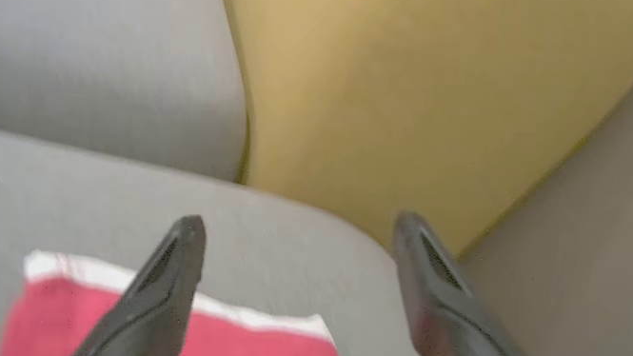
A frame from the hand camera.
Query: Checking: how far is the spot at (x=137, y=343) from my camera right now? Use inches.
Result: I'd say 2.9 inches.
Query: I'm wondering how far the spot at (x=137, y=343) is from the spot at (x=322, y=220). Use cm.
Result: My estimate is 34.6 centimetres.
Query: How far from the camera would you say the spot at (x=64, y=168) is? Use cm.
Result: It's roughly 30.9 centimetres from the lens.
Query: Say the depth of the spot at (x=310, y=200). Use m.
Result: Close to 0.512 metres.
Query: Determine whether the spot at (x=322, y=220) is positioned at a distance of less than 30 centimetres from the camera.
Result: no
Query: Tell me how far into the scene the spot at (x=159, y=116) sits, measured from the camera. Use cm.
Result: Its depth is about 48.1 centimetres.
